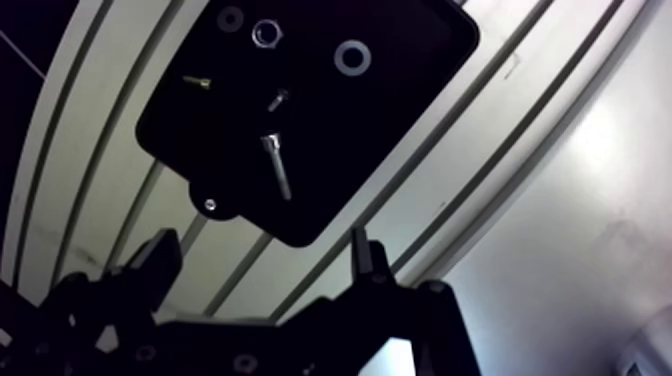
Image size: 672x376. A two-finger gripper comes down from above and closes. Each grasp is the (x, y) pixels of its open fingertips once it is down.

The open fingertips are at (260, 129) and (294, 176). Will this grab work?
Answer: No

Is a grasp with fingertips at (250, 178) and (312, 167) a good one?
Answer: Yes

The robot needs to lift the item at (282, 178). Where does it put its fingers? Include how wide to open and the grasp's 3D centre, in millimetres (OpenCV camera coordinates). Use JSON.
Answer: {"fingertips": [[257, 169], [301, 162]], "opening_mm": 31, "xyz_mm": [-36, -22, 260]}

